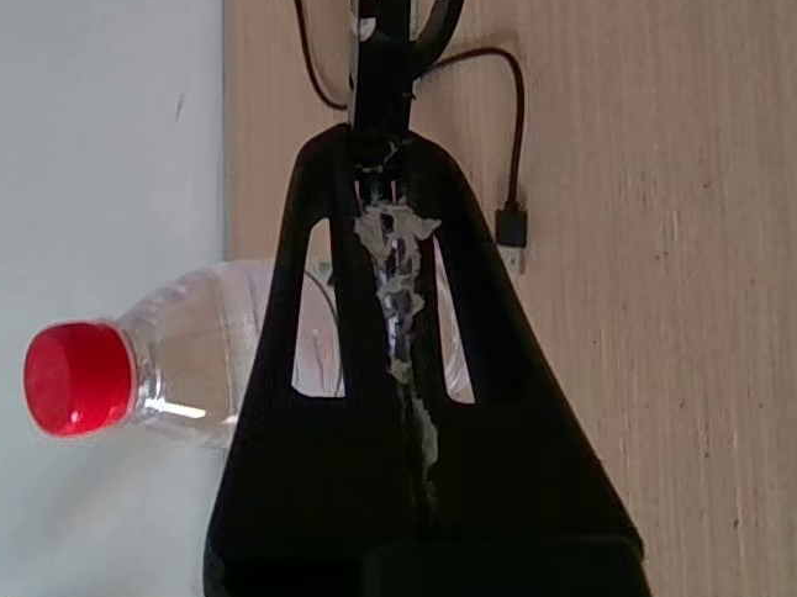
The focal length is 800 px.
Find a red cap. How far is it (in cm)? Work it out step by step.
Location: (75, 362)
Endpoints: (73, 322), (84, 432)
Apparent span = √((84 - 73)² + (432 - 322)²) = 111 px
Physical span ≈ 3.3 cm
Distance = focal length · physical span / apparent span = 800 · 3.3 / 111 = 23.8 cm
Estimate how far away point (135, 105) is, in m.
0.502
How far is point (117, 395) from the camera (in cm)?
23.9
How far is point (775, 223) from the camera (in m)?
0.304
